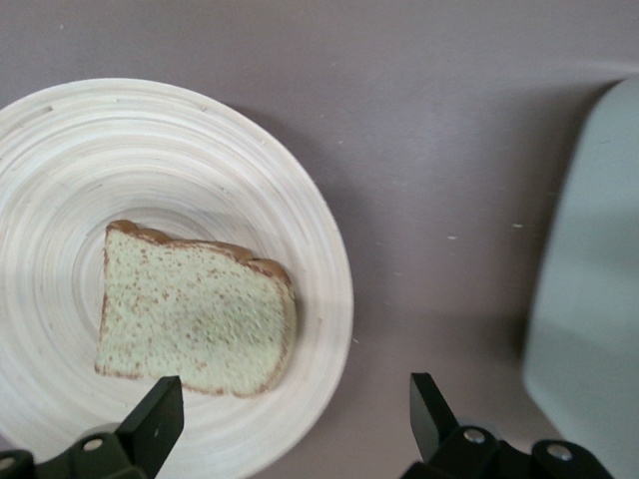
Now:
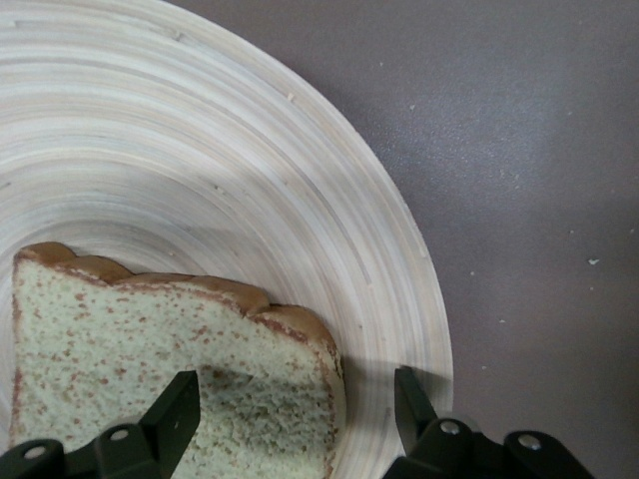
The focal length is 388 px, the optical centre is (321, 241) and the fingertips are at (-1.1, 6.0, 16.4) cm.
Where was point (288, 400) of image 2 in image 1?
[262, 311]
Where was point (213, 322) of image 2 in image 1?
[220, 266]
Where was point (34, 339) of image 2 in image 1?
[115, 276]
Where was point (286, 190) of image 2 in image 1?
[262, 191]
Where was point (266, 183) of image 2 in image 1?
[251, 187]
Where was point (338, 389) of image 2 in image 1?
[290, 305]
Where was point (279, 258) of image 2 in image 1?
[258, 231]
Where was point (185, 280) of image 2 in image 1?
[204, 242]
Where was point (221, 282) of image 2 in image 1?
[224, 244]
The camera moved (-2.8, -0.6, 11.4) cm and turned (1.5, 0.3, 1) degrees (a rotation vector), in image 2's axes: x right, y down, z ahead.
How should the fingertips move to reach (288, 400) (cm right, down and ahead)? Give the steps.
In image 1: (262, 311)
Lens distortion: small
Corrected for the turn = (262, 311) rotated by (-1.5, -0.3, -1) degrees = (261, 323)
Disparity in y = 323 - 400 = -77 px
Pixels from centre = 323 - 241 = 82 px
Depth = (focal length * move down - pixels from centre * move ahead) / disparity = (388 * (-0.6) - 82 * 11.4) / (-77) = (-232.8 - 934.8) / (-77) = -1167.6 / (-77) = 15.2 cm
Right of the camera = (x - centre x) * depth / focal length = (288 - 321) * 15.2 / 388 = -1.3 cm
Down from the camera = (y - centre y) * depth / focal length = (400 - 241) * 15.2 / 388 = 6.2 cm
Offset = (right, down, depth) - fingertips = (-1.3, 6.2, 15.2) - (-1.1, 6.0, 16.4) = (-0.2, 0.2, -1.2) cm
Between the fingers? yes
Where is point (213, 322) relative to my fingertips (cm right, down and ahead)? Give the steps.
In image 1: (220, 266)
Lens distortion: small
Corrected for the turn = (220, 266) rotated by (-1.5, -0.3, -1) degrees = (218, 278)
Disparity in y = 278 - 322 = -44 px
Pixels from centre = 278 - 241 = 37 px
Depth = (focal length * move down - pixels from centre * move ahead) / disparity = (388 * (-0.6) - 37 * 11.4) / (-44) = (-232.8 - 421.8) / (-44) = -654.6 / (-44) = 14.9 cm
Right of the camera = (x - centre x) * depth / focal length = (213 - 321) * 14.9 / 388 = -4.1 cm
Down from the camera = (y - centre y) * depth / focal length = (322 - 241) * 14.9 / 388 = 3.1 cm
Offset = (right, down, depth) - fingertips = (-4.1, 3.1, 14.9) - (-1.1, 6.0, 16.4) = (-3.0, -2.9, -1.5) cm
Between the fingers? no
